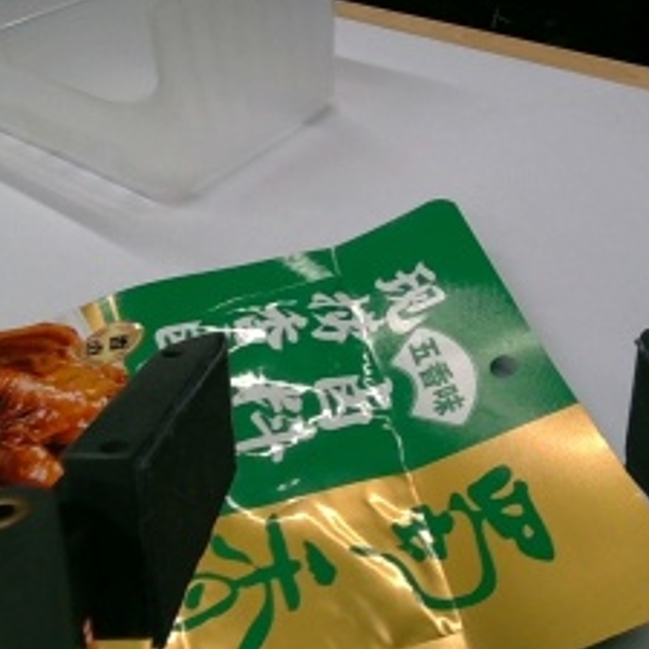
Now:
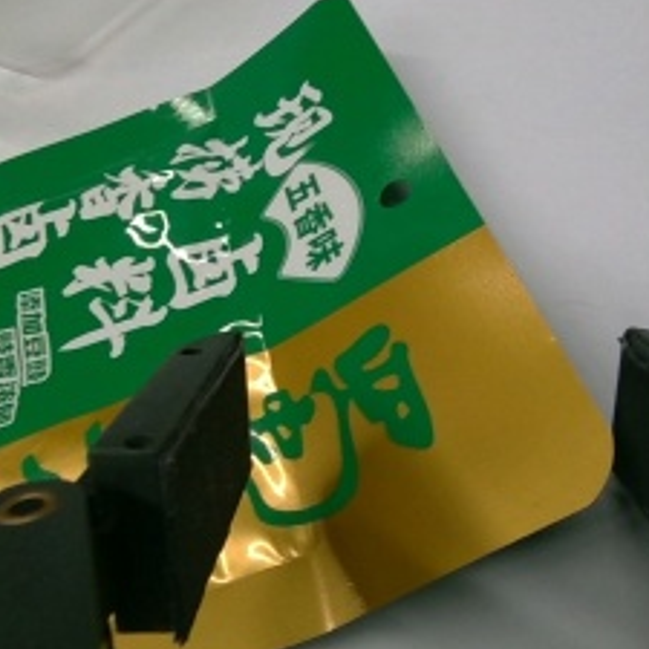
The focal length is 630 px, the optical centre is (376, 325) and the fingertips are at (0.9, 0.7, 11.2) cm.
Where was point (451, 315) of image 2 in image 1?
[559, 466]
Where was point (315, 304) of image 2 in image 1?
[445, 441]
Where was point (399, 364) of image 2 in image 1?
[521, 497]
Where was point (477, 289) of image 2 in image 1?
[578, 450]
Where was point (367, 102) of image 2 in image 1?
[474, 289]
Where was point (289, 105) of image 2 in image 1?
[406, 278]
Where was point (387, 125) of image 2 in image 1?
[493, 311]
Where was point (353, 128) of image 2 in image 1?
[463, 308]
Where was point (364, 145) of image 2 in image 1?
[474, 324]
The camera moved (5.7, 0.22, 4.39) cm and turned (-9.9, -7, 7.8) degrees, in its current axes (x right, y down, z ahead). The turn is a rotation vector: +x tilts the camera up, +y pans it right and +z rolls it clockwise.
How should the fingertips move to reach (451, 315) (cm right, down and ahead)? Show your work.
Match in image 1: (559, 466)
Lens distortion: small
Without the rotation = (559, 466) rotated by (9.9, 7, -7.8) degrees = (652, 327)
Disparity in x = 652 − 451 = 201 px
Pixels from centre = 652 − 376 = 276 px
Depth = (focal length × move right − pixels from centre × move ahead) ÷ disparity = (630 × 5.7 − 276 × 4.39) ÷ 201 = (3591 − 1211.64) ÷ 201 = 2379.36 ÷ 201 = 11.8 cm
Right of the camera = (x − centre x) × depth ÷ focal length = (451 − 376) × 11.8 ÷ 630 = 1.4 cm
Down from the camera = (y − centre y) × depth ÷ focal length = (315 − 325) × 11.8 ÷ 630 = -0.2 cm
Offset = (right, down, depth) − fingertips = (1.4, -0.2, 11.8) − (0.9, 0.7, 11.2) = (0.5, -0.9, 0.6) cm
Between the fingers? maybe
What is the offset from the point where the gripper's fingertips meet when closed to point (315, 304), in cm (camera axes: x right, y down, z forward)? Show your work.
Match in image 1: (445, 441)
Lens distortion: small
Without the rotation = (445, 441) rotated by (9.9, 7, -7.8) degrees = (531, 317)
Disparity in x = 531 − 315 = 216 px
Pixels from centre = 531 − 376 = 155 px
Depth = (focal length × move right − pixels from centre × move ahead) ÷ disparity = (630 × 5.7 − 155 × 4.39) ÷ 216 = (3591 − 680.45) ÷ 216 = 2910.55 ÷ 216 = 13.5 cm
Right of the camera = (x − centre x) × depth ÷ focal length = (315 − 376) × 13.5 ÷ 630 = -1.3 cm
Down from the camera = (y − centre y) × depth ÷ focal length = (304 − 325) × 13.5 ÷ 630 = -0.5 cm
Offset = (right, down, depth) − fingertips = (-1.3, -0.5, 13.5) − (0.9, 0.7, 11.2) = (-2.2, -1.2, 2.3) cm
Between the fingers? no
